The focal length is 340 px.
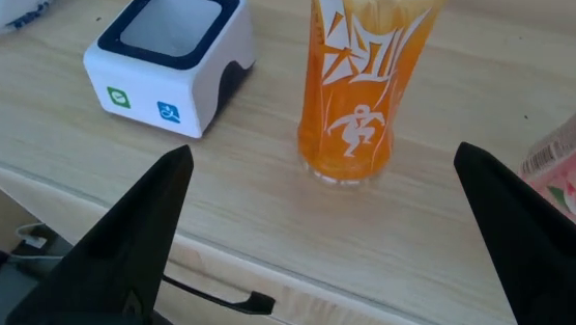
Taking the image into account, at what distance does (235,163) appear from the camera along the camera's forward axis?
0.876ft

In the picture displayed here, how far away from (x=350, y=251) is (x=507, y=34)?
29.3cm

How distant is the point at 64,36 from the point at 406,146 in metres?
0.362

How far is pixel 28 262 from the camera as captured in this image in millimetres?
1201

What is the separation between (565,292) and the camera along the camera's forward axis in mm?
71

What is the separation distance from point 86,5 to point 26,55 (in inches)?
3.64

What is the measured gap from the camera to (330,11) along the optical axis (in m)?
0.144

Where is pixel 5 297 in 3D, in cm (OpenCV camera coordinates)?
(-93.2, 44.6, 113.5)

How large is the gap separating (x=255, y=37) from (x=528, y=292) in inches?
12.97

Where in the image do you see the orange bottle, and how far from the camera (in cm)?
[360, 97], 18.0 cm

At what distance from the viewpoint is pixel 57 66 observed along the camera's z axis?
1.098ft

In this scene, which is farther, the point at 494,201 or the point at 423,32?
the point at 423,32

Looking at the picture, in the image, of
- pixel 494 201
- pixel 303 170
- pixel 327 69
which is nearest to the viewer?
pixel 494 201

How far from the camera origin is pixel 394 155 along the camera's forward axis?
26.7 centimetres

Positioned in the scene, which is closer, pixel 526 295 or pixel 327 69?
pixel 526 295

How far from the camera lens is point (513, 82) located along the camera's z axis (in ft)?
1.003

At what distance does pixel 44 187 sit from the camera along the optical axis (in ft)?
0.862

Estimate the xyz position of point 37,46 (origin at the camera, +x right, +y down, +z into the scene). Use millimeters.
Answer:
(-256, -119, 354)
